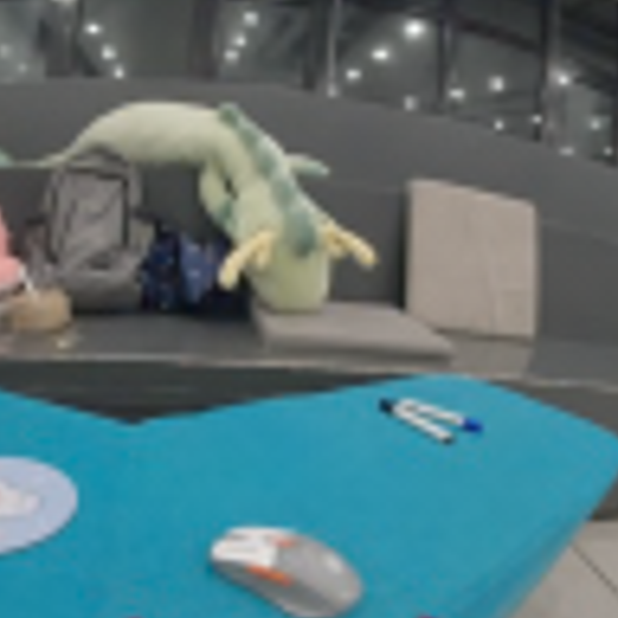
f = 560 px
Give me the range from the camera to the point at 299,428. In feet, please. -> Around 2.5 ft
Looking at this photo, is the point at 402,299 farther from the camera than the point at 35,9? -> No
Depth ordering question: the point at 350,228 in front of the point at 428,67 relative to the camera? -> Yes
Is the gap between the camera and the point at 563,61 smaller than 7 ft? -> No
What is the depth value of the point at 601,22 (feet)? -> Around 10.9 ft
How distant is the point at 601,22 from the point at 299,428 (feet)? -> Around 13.4 ft
